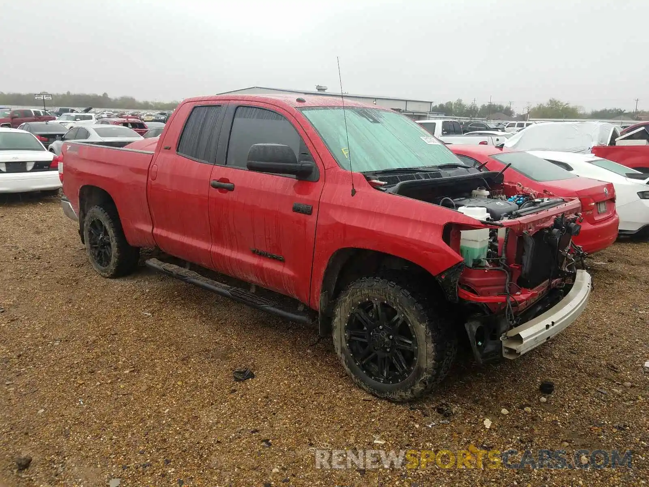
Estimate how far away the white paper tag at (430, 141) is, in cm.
429.7
